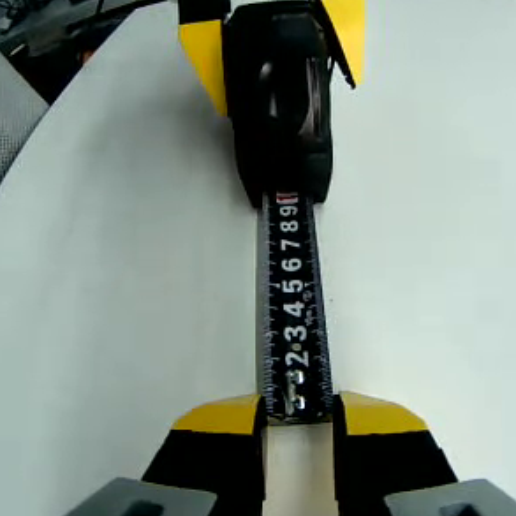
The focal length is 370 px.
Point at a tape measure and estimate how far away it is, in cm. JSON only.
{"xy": [298, 391], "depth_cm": 11.1}
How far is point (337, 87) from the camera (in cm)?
25.4
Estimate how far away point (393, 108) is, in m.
0.234
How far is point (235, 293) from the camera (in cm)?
15.7
